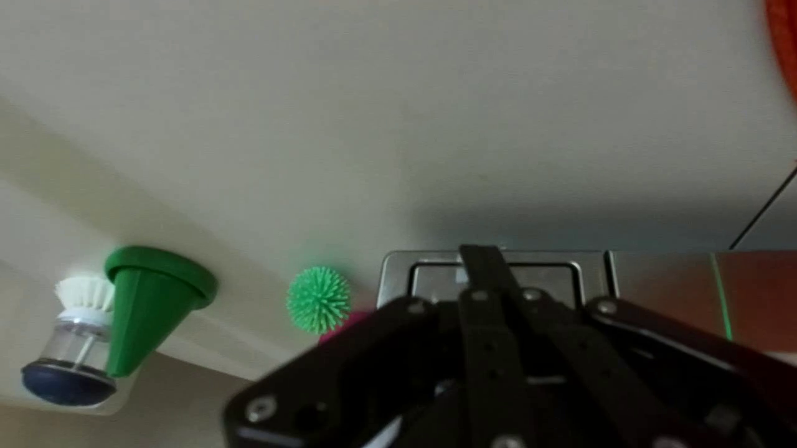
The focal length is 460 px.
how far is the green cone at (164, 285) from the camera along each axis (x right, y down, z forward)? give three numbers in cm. (-14.7, 3.7, 28.6)
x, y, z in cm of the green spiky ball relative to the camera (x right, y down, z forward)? (-4.5, 4.6, 25.7)
